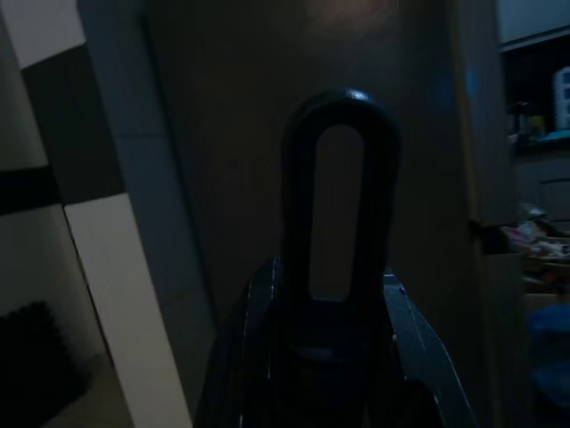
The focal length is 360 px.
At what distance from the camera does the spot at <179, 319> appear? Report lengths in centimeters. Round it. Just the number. 73
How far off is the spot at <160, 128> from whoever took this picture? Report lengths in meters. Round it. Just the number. 0.75
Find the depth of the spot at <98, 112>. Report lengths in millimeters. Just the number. 631
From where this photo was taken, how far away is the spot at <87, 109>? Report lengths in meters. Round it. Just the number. 0.64
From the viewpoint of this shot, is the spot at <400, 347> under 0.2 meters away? Yes
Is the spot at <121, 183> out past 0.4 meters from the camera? Yes
